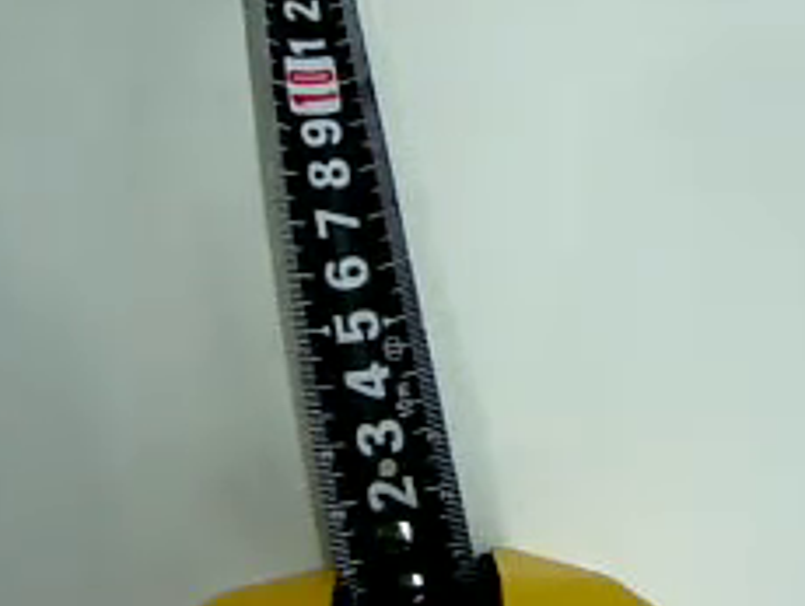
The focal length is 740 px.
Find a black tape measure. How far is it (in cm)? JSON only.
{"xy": [379, 446], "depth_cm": 12.1}
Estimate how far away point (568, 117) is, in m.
0.15
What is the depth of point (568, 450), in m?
0.13
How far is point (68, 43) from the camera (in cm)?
16.8
